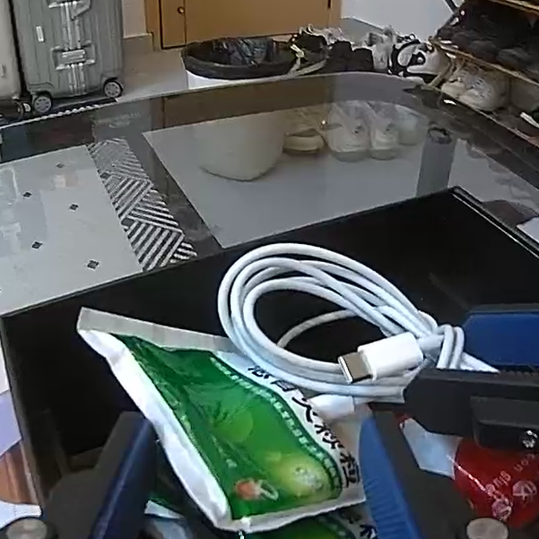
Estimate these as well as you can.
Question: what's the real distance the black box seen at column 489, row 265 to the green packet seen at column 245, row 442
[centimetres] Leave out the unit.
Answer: 12.4

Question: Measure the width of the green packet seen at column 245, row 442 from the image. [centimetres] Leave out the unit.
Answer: 6.6

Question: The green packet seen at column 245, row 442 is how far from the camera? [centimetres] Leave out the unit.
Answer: 13.0

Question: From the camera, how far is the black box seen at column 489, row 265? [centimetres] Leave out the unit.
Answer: 20.0

